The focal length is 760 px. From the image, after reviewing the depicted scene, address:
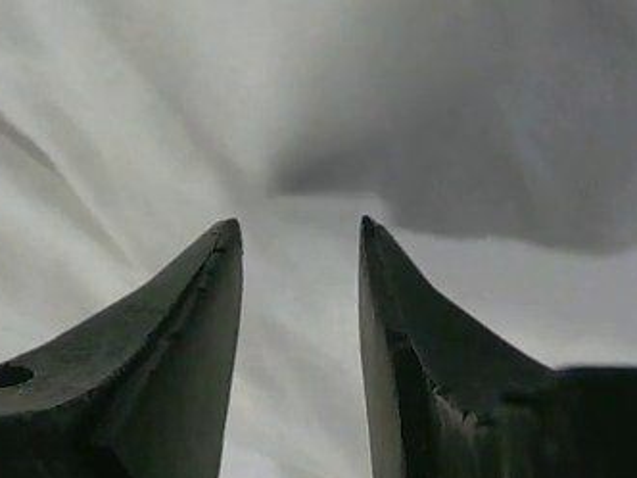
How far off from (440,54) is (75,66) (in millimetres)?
72

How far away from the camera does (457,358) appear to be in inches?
3.31

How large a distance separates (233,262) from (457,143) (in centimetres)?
4.8

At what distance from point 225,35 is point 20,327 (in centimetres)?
12.2

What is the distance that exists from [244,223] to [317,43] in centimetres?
5.2

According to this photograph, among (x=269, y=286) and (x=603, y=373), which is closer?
(x=603, y=373)

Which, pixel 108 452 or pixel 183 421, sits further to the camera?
pixel 183 421

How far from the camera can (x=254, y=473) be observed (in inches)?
9.39

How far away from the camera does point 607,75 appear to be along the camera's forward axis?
12.3 cm

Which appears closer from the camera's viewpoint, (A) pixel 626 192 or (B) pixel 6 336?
(A) pixel 626 192

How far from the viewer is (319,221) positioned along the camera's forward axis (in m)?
0.165

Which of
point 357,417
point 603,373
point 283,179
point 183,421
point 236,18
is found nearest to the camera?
point 603,373

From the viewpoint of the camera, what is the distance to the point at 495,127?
13.7 cm

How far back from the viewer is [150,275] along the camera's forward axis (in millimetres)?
185

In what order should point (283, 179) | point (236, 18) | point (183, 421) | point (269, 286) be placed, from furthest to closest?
point (269, 286) → point (283, 179) → point (236, 18) → point (183, 421)

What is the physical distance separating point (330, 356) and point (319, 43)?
0.090m

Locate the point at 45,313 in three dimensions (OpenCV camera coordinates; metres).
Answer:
(-0.074, 0.020, 0.208)

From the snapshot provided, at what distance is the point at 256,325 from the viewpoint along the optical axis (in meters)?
0.191

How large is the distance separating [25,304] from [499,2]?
0.150 meters

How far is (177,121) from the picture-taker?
0.501 feet

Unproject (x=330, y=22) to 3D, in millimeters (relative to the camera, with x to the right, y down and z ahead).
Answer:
(2, -38, 128)

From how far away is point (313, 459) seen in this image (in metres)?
0.227

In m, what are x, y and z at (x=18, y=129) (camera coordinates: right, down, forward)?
(-0.064, -0.024, 0.160)
